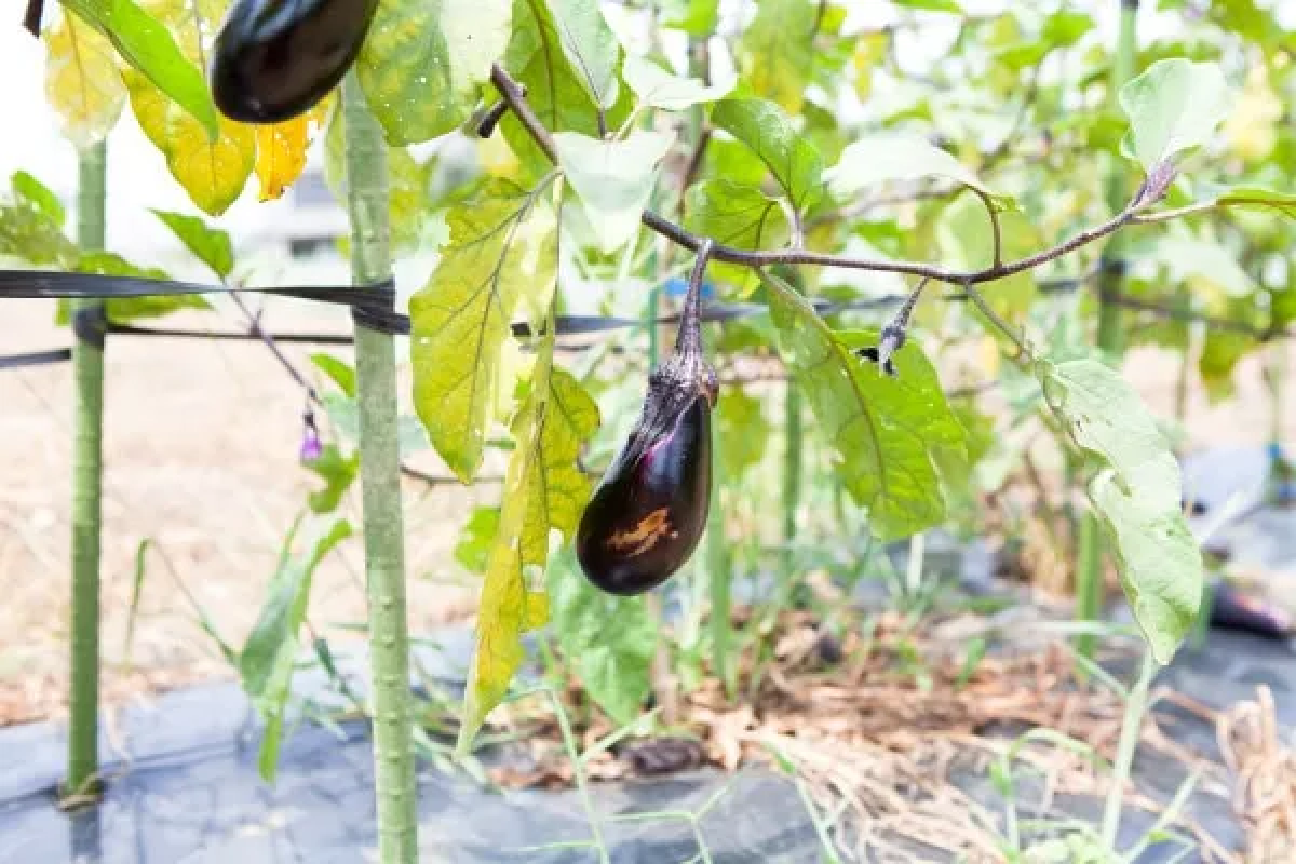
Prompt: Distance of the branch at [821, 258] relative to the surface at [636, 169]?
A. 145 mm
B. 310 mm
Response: A. 145 mm

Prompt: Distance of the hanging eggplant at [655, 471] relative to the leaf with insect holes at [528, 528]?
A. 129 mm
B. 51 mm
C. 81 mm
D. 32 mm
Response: C. 81 mm

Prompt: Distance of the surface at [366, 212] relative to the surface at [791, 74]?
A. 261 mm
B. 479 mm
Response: B. 479 mm

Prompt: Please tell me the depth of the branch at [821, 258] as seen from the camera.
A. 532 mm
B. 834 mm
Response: B. 834 mm

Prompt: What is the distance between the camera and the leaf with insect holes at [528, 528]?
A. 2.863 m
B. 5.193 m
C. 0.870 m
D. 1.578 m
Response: C. 0.870 m

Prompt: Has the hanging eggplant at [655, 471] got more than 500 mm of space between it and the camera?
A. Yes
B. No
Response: A. Yes

